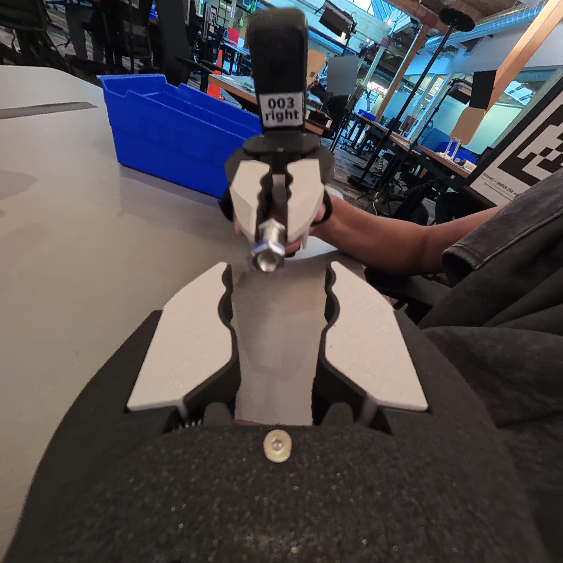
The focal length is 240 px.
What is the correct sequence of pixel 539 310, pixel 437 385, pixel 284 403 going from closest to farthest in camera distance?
pixel 437 385 → pixel 284 403 → pixel 539 310

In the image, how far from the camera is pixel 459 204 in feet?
7.31

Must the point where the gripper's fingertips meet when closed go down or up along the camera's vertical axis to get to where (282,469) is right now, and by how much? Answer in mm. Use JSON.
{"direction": "down", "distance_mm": 46}

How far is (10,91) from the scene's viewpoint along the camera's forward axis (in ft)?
1.30

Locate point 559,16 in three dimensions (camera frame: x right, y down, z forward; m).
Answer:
(2.995, -2.859, 2.549)

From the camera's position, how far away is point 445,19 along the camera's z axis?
8.351 feet

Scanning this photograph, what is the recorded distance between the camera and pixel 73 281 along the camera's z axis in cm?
20.3

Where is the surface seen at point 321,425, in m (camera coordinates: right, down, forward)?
(0.010, 0.034, 0.056)

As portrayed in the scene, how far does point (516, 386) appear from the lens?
22.5 cm

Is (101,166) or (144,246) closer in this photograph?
(144,246)

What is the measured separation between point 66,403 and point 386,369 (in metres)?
0.19

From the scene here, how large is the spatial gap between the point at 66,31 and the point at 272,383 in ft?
18.96

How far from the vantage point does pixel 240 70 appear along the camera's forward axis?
4.87 metres

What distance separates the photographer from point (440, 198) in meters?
2.47

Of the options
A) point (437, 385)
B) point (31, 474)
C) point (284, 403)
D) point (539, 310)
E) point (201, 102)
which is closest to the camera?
point (437, 385)

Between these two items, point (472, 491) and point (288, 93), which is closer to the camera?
point (472, 491)

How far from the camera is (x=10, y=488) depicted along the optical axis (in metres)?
0.12

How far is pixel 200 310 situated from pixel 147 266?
0.19m

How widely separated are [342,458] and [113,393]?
0.06m

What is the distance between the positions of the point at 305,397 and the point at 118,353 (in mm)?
169

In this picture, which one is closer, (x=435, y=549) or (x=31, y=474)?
(x=435, y=549)

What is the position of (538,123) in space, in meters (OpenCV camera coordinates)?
(0.622, -0.383, 0.572)

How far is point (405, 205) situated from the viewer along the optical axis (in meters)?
2.90

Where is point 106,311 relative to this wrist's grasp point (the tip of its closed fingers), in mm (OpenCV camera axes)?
(-144, 35, 52)

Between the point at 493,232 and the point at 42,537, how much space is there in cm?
43.7

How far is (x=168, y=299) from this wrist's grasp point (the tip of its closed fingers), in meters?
0.14

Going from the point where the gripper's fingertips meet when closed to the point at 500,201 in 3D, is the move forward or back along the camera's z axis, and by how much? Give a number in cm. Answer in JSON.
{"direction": "forward", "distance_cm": 48.1}
